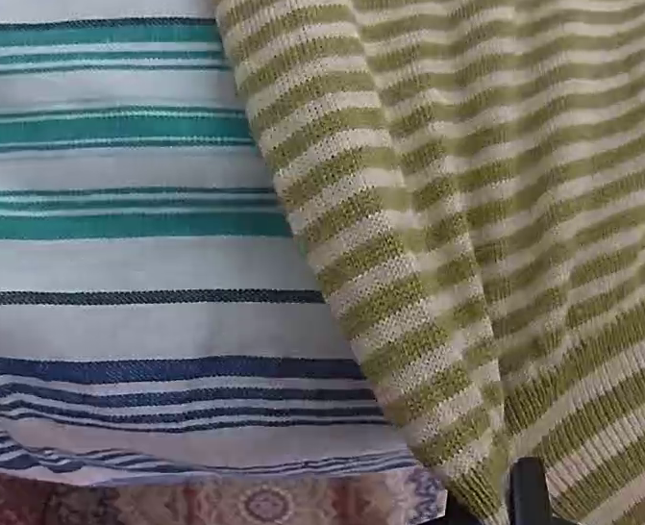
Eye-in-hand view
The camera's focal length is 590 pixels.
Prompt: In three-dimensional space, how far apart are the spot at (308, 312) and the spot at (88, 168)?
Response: 5.2 cm

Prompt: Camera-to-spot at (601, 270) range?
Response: 11.2 cm

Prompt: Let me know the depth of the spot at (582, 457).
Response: 10.7 cm

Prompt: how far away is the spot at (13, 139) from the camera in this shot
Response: 10.8 cm

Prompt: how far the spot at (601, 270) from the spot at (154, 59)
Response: 10.1 cm

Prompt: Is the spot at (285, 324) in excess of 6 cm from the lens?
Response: yep

